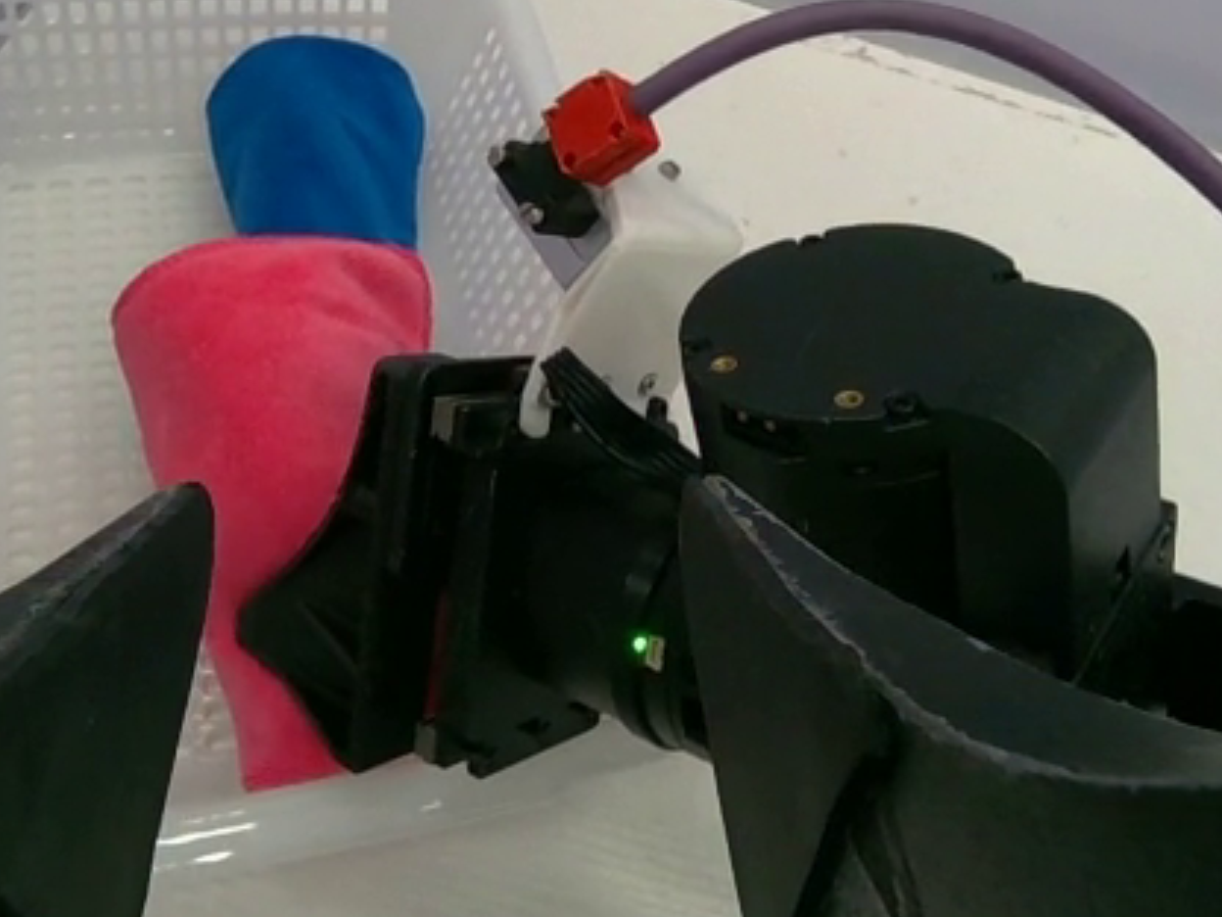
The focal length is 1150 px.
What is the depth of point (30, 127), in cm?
48.0
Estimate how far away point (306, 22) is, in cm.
47.7
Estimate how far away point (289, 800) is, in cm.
29.5
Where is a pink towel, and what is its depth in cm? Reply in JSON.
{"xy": [248, 339], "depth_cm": 34.8}
